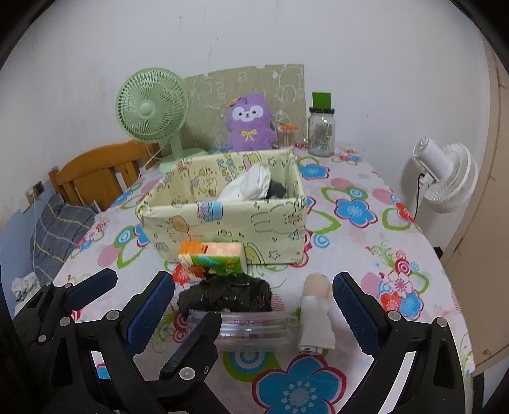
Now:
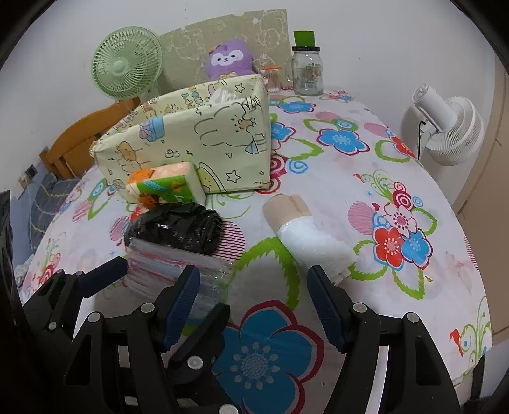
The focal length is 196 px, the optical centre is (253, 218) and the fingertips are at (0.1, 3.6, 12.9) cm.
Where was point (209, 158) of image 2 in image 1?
[257, 240]
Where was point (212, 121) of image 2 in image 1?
[267, 214]
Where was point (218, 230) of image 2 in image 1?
[270, 298]
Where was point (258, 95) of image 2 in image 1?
[303, 191]
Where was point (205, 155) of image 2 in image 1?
[254, 238]
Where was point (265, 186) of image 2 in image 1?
[298, 261]
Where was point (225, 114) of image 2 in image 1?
[279, 211]
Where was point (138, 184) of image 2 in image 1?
[192, 257]
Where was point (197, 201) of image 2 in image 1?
[244, 274]
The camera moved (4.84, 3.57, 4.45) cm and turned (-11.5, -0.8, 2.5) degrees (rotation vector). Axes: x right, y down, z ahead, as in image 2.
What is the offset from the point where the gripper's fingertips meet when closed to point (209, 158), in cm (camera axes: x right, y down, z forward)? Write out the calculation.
Same point in image 1: (257, 240)
Lens distortion: small
With the camera's turn undone = (257, 240) rotated by (11.5, 0.8, -2.5) degrees = (260, 200)
Shift in x = 260 − 209 = 51 px
Pixels from centre = 260 − 253 = 7 px
Depth = (focal length × move right − pixels from centre × move ahead) ÷ shift = (196 × 4.84 − 7 × 4.45) ÷ 51 = (948.64 − 31.15) ÷ 51 = 917.49 ÷ 51 = 18.0 cm
Right of the camera ≈ -4.2 cm
Down from the camera ≈ -5.7 cm
Offset = (right, down, depth) − fingertips = (-4.2, -5.7, 18.0) − (0.1, 3.6, 12.9) = (-4.3, -9.3, 5.1) cm
Between the fingers? no
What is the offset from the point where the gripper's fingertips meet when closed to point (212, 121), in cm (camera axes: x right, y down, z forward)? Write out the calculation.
Same point in image 1: (267, 214)
Lens distortion: too large to triangulate
Depth by eye ≈ 14.1 cm
Right of the camera ≈ -3.3 cm
Down from the camera ≈ -7.7 cm
Offset = (right, down, depth) − fingertips = (-3.3, -7.7, 14.1) − (0.1, 3.6, 12.9) = (-3.4, -11.3, 1.2) cm
Between the fingers? no
